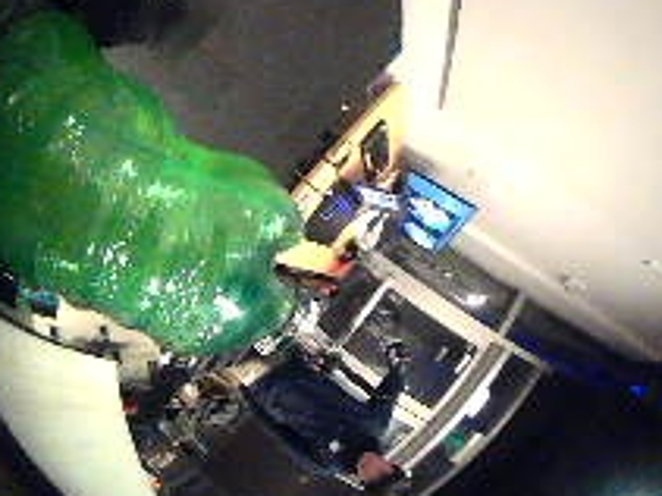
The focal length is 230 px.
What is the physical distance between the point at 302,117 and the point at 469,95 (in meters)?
0.544

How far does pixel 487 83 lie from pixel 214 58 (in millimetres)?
691

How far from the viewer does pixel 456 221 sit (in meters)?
1.171

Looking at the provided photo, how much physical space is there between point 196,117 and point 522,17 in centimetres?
69.0

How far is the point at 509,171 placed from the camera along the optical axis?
0.746 m

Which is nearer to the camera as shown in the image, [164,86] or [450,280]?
[164,86]

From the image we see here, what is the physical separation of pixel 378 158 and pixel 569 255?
1.139 meters

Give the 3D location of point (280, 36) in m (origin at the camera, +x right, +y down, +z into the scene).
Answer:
(-0.092, -0.327, 0.282)

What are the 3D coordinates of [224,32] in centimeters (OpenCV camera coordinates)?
(-15.9, -27.5, 22.4)

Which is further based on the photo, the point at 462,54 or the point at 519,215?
the point at 519,215

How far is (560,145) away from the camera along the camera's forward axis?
479mm

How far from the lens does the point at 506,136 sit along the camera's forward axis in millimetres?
609

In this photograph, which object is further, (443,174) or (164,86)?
(443,174)

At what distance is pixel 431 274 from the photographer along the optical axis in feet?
7.956

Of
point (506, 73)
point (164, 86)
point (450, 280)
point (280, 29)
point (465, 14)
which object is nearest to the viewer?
point (164, 86)

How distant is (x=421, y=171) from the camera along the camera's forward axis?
4.083ft

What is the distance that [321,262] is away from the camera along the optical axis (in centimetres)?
114.7

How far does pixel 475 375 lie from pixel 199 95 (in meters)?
2.492

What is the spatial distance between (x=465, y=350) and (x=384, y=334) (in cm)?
98.8

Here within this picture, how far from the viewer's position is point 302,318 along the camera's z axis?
1423 mm

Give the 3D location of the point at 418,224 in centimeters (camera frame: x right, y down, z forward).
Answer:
(57.2, -13.7, 151.0)

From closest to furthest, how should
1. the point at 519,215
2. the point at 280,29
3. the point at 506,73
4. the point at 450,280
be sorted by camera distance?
the point at 280,29 → the point at 506,73 → the point at 519,215 → the point at 450,280

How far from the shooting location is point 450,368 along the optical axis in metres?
2.622
